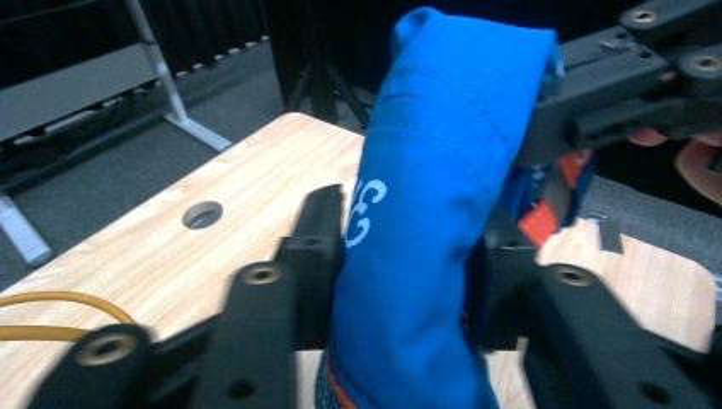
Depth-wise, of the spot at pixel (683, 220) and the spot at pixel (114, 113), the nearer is the spot at pixel (683, 220).
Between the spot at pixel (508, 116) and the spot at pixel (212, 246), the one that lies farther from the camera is the spot at pixel (212, 246).
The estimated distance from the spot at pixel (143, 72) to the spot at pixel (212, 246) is 152 cm.
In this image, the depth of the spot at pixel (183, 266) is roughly 41 cm.
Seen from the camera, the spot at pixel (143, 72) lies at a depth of 158 cm.
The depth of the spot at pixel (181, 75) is 217 cm.
